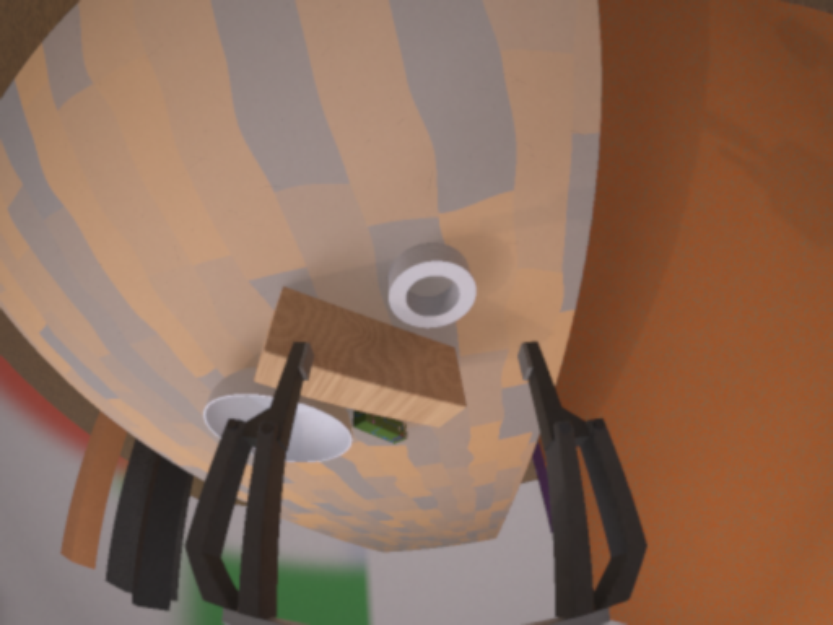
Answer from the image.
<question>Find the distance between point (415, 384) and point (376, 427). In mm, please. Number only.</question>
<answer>120</answer>
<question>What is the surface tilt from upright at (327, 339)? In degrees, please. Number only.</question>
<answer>0</answer>
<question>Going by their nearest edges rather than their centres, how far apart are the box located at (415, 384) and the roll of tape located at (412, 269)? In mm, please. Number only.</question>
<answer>22</answer>
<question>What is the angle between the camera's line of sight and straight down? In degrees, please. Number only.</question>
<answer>44</answer>
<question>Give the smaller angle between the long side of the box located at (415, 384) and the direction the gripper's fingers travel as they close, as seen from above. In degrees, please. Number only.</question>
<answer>31</answer>
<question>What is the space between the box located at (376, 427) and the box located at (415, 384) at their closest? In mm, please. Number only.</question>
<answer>73</answer>
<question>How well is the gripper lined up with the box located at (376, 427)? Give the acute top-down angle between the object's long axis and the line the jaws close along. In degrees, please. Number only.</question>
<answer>50</answer>
